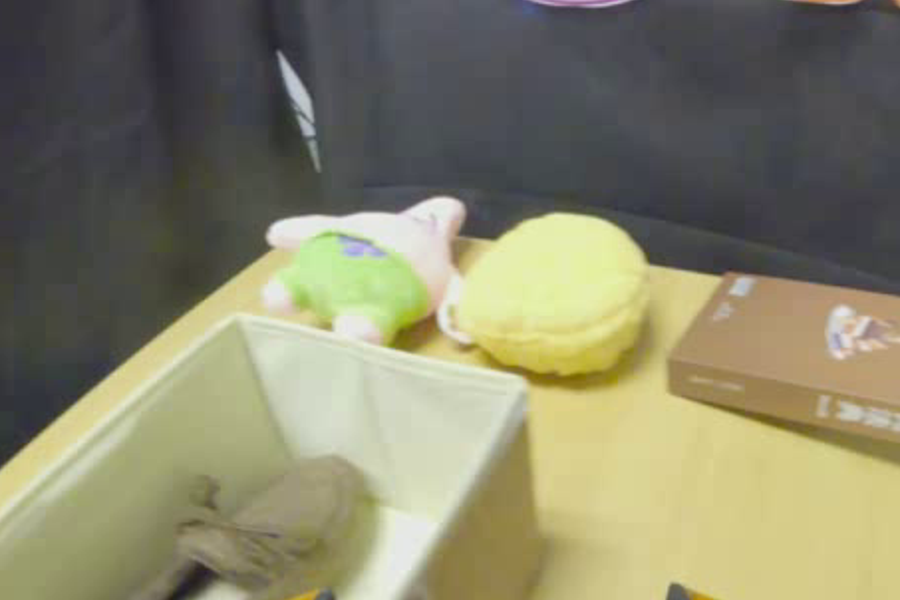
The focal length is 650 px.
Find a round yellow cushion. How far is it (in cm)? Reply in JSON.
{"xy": [557, 285], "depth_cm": 51.0}
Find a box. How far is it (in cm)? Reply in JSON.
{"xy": [865, 364], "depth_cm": 45.2}
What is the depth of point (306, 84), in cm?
87.0
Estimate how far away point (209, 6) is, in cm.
68.7
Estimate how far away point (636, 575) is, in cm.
39.5
